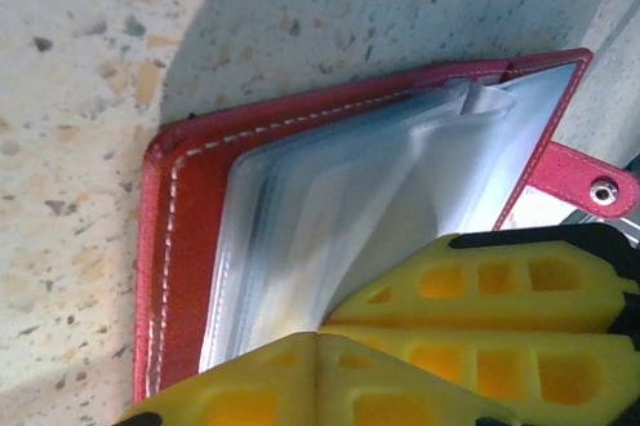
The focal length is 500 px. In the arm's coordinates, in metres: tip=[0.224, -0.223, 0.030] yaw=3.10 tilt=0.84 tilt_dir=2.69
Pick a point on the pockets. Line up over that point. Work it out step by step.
Pockets: at (342, 202)
Spot straight below the gripper: (276, 324)
Offset right in the image ≈ 0.019 m
Offset up in the image ≈ 0.020 m
Image right, in the arm's axes = (cos(yaw), sin(yaw)) = (cos(3.10), sin(3.10)) = (-0.999, 0.042)
Image up, in the arm's axes = (-sin(yaw), cos(yaw)) = (-0.042, -0.999)
Move = offset right × image right + offset up × image up = 0.019 × (-0.999, 0.042) + 0.020 × (-0.042, -0.999) = (-0.020, -0.019) m
New position = tip + move = (0.224, -0.223) + (-0.020, -0.019) = (0.204, -0.242) m
Length of the move = √((-0.020)² + (-0.019)²) = 0.028 m
Lined up already (within 0.02 m)? 0.028 ≥ 0.02, so no
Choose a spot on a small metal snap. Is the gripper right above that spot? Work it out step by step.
Small metal snap: at (603, 191)
Spot straight below the gripper: (276, 324)
Offset right in the image ≈ 0.154 m
Offset up in the image ≈ -0.060 m, after correcting for the viewing angle (in raw pixels, the point is above the landing spot)
Image right, in the arm's axes = (cos(yaw), sin(yaw)) = (cos(3.10), sin(3.10)) = (-0.999, 0.042)
Image up, in the arm's axes = (-sin(yaw), cos(yaw)) = (-0.042, -0.999)
Move = offset right × image right + offset up × image up = 0.154 × (-0.999, 0.042) + (-0.060) × (-0.042, -0.999) = (-0.151, 0.066) m
New position = tip + move = (0.224, -0.223) + (-0.151, 0.066) = (0.073, -0.157) m
Length of the move = √((-0.151)² + 0.066²) = 0.165 m
Lined up (within 0.02 m)? 0.165 ≥ 0.02, so no
